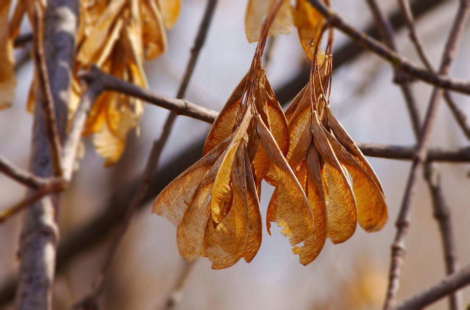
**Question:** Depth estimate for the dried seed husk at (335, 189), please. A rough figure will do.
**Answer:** 8 inches

